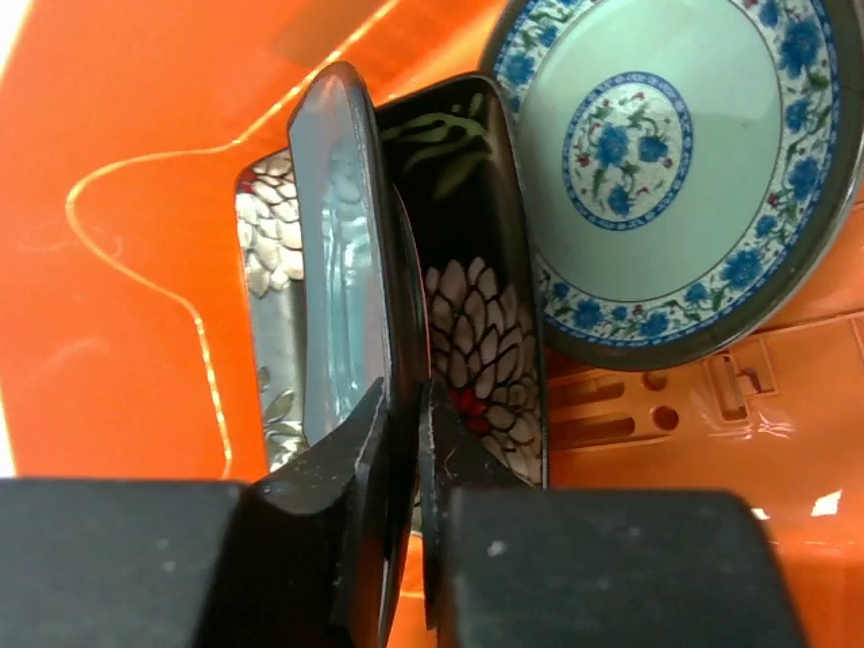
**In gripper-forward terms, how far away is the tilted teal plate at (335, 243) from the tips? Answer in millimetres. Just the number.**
41

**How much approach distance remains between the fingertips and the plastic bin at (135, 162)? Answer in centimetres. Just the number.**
16.3

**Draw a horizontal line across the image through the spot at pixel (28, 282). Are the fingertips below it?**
yes

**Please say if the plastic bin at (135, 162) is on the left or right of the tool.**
left

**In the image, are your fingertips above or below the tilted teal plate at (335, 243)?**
below

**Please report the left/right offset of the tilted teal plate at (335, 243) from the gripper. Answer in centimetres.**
left by 2.3

